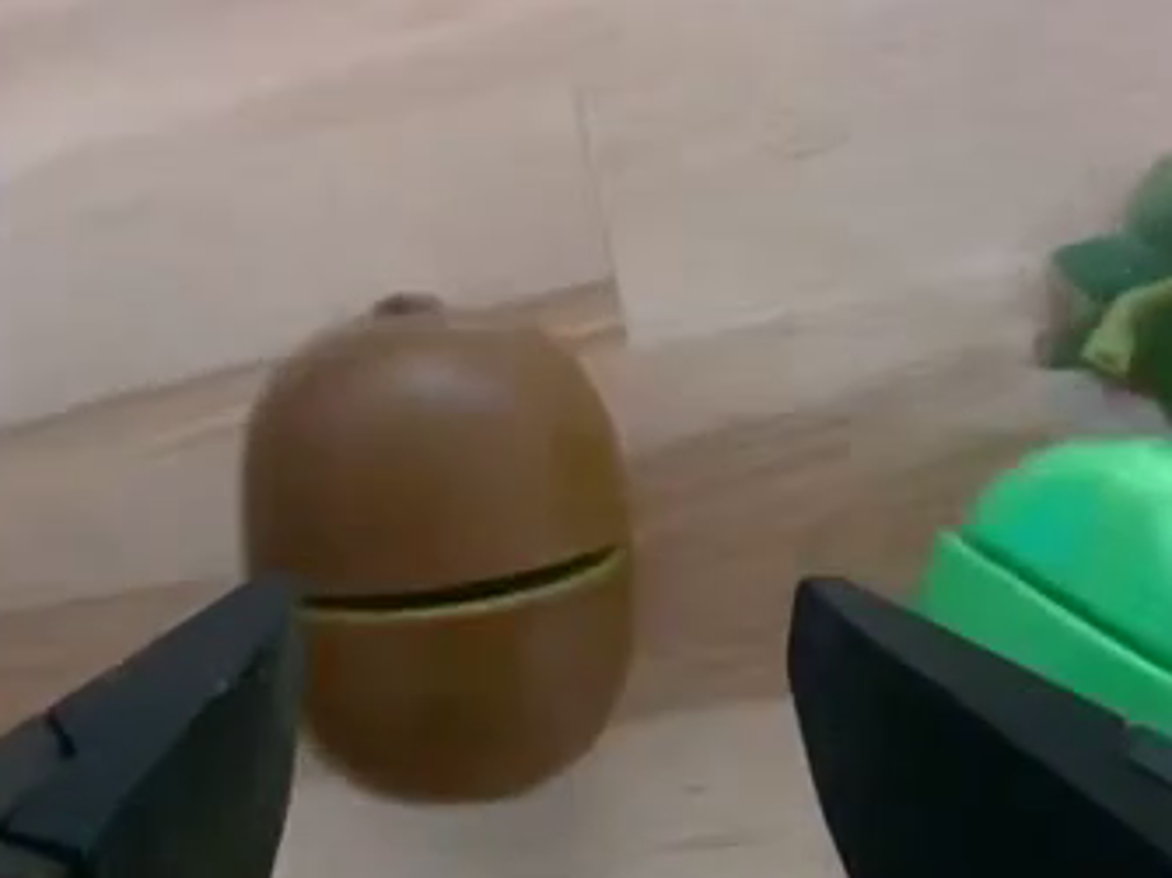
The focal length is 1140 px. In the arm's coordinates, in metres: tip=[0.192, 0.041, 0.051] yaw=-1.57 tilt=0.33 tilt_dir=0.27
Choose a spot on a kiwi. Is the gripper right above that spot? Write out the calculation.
Kiwi: at (439, 547)
Spot straight below the gripper: (572, 579)
Error right in the picture ≈ -0.016 m
Error up in the picture ≈ 0.005 m
Picture right, in the arm's axes = (cos(yaw), sin(yaw)) = (cos(-1.57), sin(-1.57)) = (0.001, -1.000)
Picture up, in the arm's axes = (-sin(yaw), cos(yaw)) = (1.000, 0.001)
Move = error right * picture right + error up * picture up = -0.016 * (0.001, -1.000) + 0.005 * (1.000, 0.001) = (0.005, 0.016) m
New position = tip + move = (0.192, 0.041) + (0.005, 0.016) = (0.197, 0.057) m
Length of the move = sqrt(0.005^2 + 0.016^2) = 0.017 m
Lined up (within 0.02 m)? 0.017 < 0.02, so yes
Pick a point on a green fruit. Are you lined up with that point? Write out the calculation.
Green fruit: at (1159, 599)
Spot straight below the gripper: (572, 579)
Error right in the picture ≈ 0.065 m
Error up in the picture ≈ 0.000 m
Picture right, in the arm's axes = (cos(yaw), sin(yaw)) = (cos(-1.57), sin(-1.57)) = (0.001, -1.000)
Picture up, in the arm's axes = (-sin(yaw), cos(yaw)) = (1.000, 0.001)
Move = error right * picture right + error up * picture up = 0.065 * (0.001, -1.000) + 0.000 * (1.000, 0.001) = (0.000, -0.065) m
New position = tip + move = (0.192, 0.041) + (0.000, -0.065) = (0.192, -0.024) m
Length of the move = sqrt(0.000^2 + (-0.065)^2) = 0.065 m
Lined up (within 0.02 m)? 0.065 >= 0.02, so no
